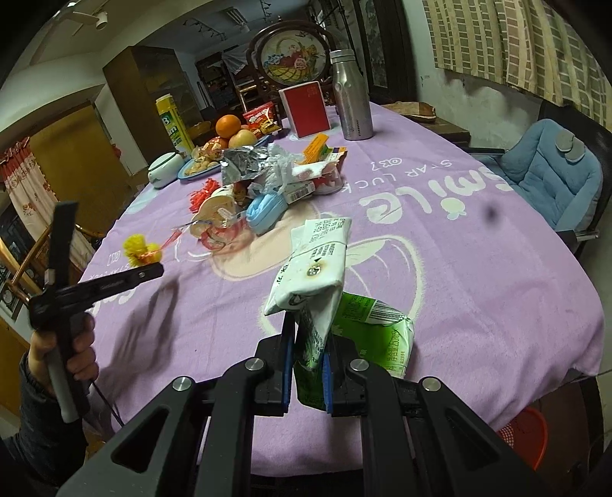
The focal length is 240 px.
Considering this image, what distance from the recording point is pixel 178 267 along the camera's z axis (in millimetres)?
307

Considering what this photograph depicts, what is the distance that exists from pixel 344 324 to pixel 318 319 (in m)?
0.047

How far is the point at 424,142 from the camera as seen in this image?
1.233ft

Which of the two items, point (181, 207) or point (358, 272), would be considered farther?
point (181, 207)

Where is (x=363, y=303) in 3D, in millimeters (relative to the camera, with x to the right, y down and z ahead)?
(33, 25, 134)

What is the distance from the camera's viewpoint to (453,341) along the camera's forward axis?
14.5cm

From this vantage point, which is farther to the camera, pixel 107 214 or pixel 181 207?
pixel 107 214

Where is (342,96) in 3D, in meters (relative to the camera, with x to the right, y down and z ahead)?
(0.072, -0.339, 0.397)

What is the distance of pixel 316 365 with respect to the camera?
0.094m

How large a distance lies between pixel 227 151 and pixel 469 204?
331 millimetres

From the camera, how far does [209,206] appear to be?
30.4cm

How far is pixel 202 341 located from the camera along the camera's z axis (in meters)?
0.210

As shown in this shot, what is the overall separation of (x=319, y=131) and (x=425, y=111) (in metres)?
1.096

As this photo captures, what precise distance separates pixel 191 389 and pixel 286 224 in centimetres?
25.5

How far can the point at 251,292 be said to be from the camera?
23.9 cm

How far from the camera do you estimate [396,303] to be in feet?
0.612

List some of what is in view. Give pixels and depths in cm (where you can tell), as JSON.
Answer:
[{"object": "red basket", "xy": [524, 436]}, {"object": "blue case", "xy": [266, 210], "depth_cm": 29.4}, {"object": "steel bottle", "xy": [352, 99], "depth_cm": 39.4}, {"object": "blue chair", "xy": [555, 180]}]

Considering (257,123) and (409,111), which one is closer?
(257,123)
